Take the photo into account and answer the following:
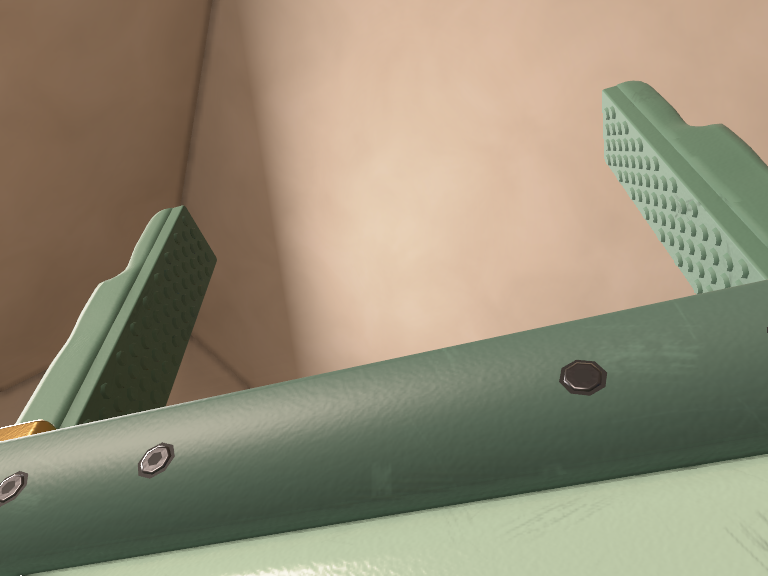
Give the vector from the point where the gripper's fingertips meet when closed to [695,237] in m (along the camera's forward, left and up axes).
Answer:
(-0.051, -0.054, -0.019)

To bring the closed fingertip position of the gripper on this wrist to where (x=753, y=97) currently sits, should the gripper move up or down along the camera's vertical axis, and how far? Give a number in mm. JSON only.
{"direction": "up", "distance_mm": 417}

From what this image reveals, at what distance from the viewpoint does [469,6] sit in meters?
1.574

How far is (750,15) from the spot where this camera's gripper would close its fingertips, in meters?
1.491

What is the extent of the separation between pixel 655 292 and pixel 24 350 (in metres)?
2.474

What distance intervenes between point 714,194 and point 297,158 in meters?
2.133

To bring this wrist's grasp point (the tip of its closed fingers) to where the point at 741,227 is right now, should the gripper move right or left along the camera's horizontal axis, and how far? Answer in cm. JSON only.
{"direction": "right", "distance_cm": 5.4}

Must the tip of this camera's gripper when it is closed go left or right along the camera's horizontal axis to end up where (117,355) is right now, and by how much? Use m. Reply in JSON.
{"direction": "left", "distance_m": 0.055}

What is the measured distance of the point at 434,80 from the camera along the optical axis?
5.628ft

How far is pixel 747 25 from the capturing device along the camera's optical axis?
1.261m

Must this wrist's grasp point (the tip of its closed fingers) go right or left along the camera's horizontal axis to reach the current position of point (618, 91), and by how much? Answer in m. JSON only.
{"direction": "right", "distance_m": 0.053}

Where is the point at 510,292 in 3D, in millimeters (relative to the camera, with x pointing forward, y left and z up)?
(1860, -421, -15)

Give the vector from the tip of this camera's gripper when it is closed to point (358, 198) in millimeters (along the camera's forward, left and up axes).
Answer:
(1902, 95, 300)

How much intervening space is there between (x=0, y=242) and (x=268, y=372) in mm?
1265

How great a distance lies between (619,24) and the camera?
139.5 centimetres

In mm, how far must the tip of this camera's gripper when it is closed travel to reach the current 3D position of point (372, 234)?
1940

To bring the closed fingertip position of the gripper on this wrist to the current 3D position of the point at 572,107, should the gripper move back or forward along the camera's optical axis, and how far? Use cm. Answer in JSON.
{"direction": "forward", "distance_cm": 138.0}

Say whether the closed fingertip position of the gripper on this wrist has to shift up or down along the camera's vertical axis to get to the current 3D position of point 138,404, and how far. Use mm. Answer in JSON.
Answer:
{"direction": "down", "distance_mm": 52}

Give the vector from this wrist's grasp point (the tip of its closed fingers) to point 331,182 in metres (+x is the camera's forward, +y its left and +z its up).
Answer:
(1.942, 0.198, 0.367)

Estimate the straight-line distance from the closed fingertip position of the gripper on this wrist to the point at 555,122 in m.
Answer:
1.561
